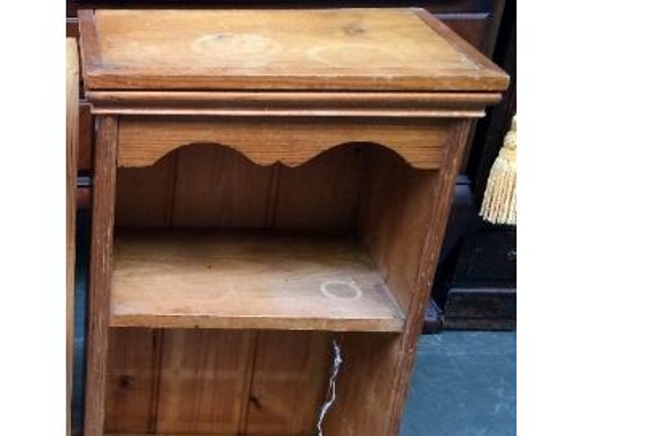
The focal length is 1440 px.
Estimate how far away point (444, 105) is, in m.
1.830
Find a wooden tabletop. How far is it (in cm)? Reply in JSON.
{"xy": [279, 50], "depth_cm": 187.3}
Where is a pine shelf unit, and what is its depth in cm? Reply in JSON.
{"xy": [259, 288], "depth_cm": 202.0}
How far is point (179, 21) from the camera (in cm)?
196.0
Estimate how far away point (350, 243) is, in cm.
219.0
